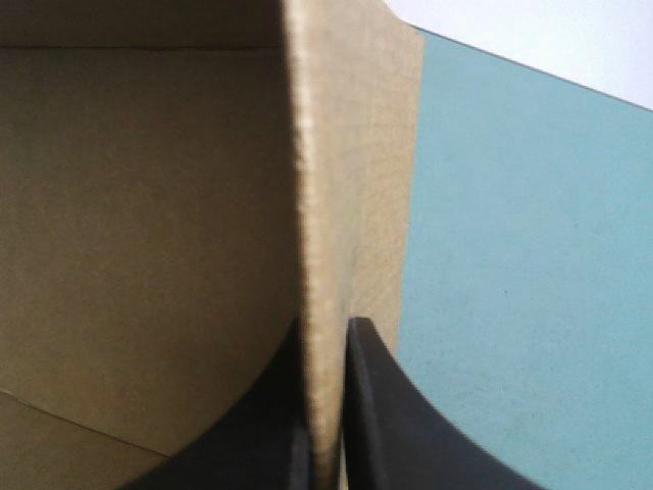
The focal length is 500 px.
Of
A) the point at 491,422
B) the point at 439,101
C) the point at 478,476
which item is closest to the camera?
the point at 478,476

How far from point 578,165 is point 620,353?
0.155m

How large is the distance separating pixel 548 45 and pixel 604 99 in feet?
0.233

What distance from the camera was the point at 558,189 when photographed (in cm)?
42.3

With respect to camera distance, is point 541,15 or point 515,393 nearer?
point 515,393

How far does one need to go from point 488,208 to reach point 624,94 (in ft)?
0.606

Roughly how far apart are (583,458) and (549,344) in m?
0.079

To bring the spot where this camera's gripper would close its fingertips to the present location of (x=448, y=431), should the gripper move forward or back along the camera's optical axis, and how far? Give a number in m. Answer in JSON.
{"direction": "back", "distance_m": 0.048}

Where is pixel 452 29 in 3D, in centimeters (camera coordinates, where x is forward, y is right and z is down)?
(46.6, 11.7, -17.7)

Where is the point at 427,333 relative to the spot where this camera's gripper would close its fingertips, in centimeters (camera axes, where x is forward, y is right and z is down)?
(24.8, 7.3, 5.0)

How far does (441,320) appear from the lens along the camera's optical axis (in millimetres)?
374

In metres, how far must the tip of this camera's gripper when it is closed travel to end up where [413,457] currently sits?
0.057

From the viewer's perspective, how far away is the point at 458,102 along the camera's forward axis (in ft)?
1.444

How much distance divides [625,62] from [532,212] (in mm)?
192

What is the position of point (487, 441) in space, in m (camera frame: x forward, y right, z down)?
(0.350, 0.111, 0.152)

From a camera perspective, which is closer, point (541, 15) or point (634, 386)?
point (634, 386)

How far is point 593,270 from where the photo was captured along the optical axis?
402 mm

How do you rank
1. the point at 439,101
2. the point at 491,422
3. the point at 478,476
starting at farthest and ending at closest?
the point at 439,101 → the point at 491,422 → the point at 478,476

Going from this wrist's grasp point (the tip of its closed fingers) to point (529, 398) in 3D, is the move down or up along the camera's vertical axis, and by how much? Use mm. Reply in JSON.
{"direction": "down", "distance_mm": 95}

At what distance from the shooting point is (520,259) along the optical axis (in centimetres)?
39.8

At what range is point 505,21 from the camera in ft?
1.559

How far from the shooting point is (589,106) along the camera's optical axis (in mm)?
455

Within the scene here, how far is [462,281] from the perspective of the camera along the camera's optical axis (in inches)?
15.22

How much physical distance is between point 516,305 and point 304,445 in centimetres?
34.9

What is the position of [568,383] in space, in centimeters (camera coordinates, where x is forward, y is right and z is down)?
(37.0, 17.7, 11.8)

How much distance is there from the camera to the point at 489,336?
37.5 cm

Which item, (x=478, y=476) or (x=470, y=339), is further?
(x=470, y=339)
